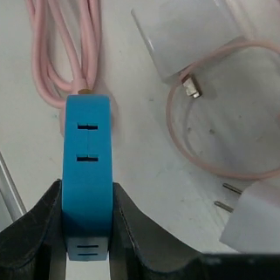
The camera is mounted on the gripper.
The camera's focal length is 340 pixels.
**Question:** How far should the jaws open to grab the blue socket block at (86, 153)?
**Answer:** Looks like 1.7 cm.

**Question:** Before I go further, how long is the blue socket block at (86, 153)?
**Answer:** 6.3 cm.

